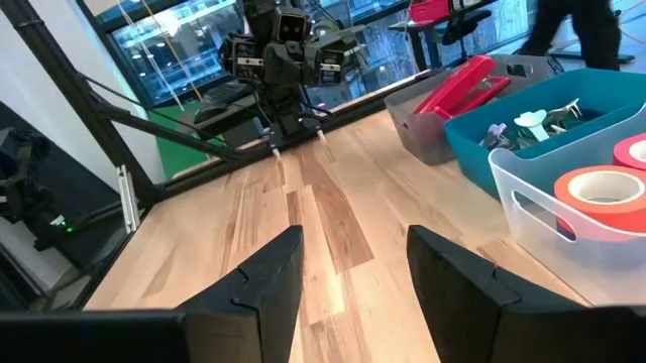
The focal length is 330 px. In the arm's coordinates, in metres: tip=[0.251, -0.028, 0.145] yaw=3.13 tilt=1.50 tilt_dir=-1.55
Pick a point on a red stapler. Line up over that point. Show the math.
Red stapler: pixel (458, 96)
Going straight down, the gripper lands: below the image
Gap right in the image ≈ 0.159 m
Gap up in the image ≈ 0.401 m
Image right, in the arm's axes = (cos(yaw), sin(yaw)) = (cos(3.13), sin(3.13)) = (-1.000, 0.012)
Image up, in the arm's axes = (-sin(yaw), cos(yaw)) = (-0.012, -1.000)
Move = gap right × image right + gap up × image up = 0.159 × (-1.000, 0.012) + 0.401 × (-0.012, -1.000) = (-0.164, -0.399) m
Goal = tip + move = (0.251, -0.028) + (-0.164, -0.399) = (0.087, -0.427) m
Distance to move = √((-0.164)² + (-0.399)²) = 0.431 m
Lined up before moving (within 0.02 m)? 0.431 ≥ 0.02, so no
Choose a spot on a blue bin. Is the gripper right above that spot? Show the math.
Blue bin: pixel (611, 91)
Going straight down, the gripper lands: below the image
Gap right in the image ≈ 0.286 m
Gap up in the image ≈ 0.281 m
Image right, in the arm's axes = (cos(yaw), sin(yaw)) = (cos(3.13), sin(3.13)) = (-1.000, 0.012)
Image up, in the arm's axes = (-sin(yaw), cos(yaw)) = (-0.012, -1.000)
Move = gap right × image right + gap up × image up = 0.286 × (-1.000, 0.012) + 0.281 × (-0.012, -1.000) = (-0.289, -0.278) m
Goal = tip + move = (0.251, -0.028) + (-0.289, -0.278) = (-0.038, -0.306) m
Distance to move = √((-0.289)² + (-0.278)²) = 0.401 m
Lined up (within 0.02 m)? 0.401 ≥ 0.02, so no
